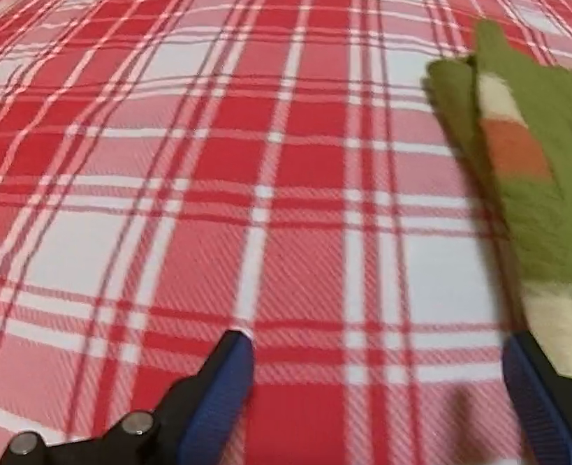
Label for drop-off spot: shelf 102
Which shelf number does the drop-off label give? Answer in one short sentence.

The label gives shelf 102.

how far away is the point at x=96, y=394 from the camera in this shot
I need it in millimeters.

133 millimetres.

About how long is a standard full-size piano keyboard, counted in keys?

88 keys

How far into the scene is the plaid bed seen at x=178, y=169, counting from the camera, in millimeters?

203 millimetres.

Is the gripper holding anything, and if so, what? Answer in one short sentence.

The gripper's fingers are open and nothing is held between them.

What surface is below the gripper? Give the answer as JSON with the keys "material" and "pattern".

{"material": "cloth", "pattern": "red and white plaid"}

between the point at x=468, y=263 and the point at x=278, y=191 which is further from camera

The point at x=278, y=191.

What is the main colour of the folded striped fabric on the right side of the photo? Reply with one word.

Green

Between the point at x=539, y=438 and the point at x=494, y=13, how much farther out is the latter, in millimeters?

278 millimetres.

